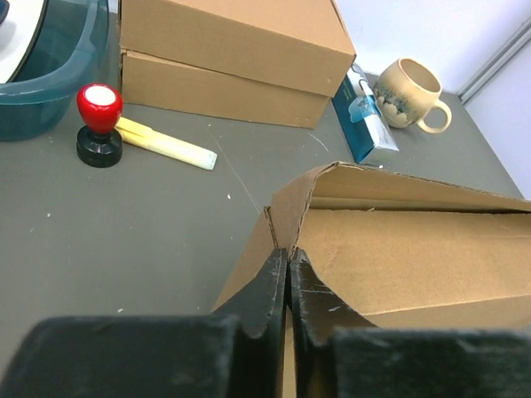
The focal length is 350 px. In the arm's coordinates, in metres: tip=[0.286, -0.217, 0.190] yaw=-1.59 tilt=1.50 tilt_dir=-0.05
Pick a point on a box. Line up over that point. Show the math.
Box: at (288, 43)
Where the gripper would land: (288, 258)
Error right in the picture ≈ 0.026 m
Error up in the picture ≈ 0.305 m
Picture right, in the arm's axes = (cos(yaw), sin(yaw)) = (cos(-1.59), sin(-1.59)) = (-0.019, -1.000)
Picture up, in the arm's axes = (-sin(yaw), cos(yaw)) = (1.000, -0.019)
Move = error right × picture right + error up × picture up = 0.026 × (-0.019, -1.000) + 0.305 × (1.000, -0.019) = (0.305, -0.032) m
New position = tip + move = (0.286, -0.217) + (0.305, -0.032) = (0.591, -0.249) m
Length of the move = √(0.305² + (-0.032)²) = 0.307 m
Lined up before moving (within 0.02 m)? 0.307 ≥ 0.02, so no
